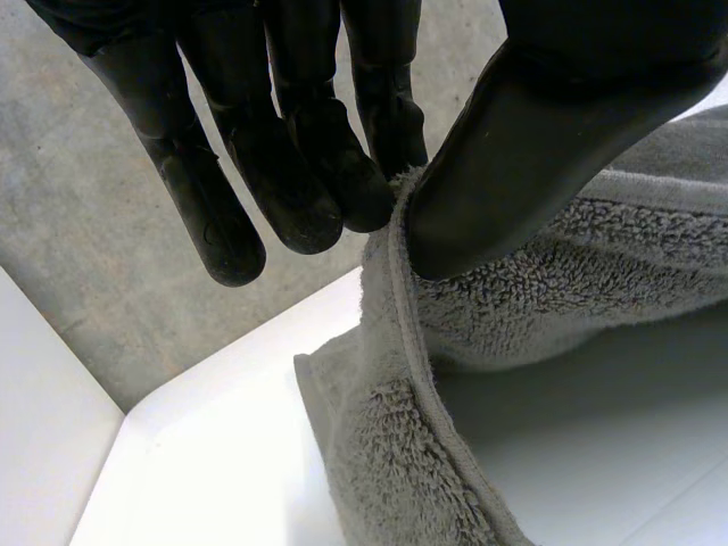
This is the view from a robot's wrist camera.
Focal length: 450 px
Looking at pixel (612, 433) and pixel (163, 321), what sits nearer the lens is pixel (612, 433).
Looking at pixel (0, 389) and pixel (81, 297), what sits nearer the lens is pixel (0, 389).
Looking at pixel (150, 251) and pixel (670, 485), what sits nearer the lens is pixel (670, 485).
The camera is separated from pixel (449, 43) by 26.7in.
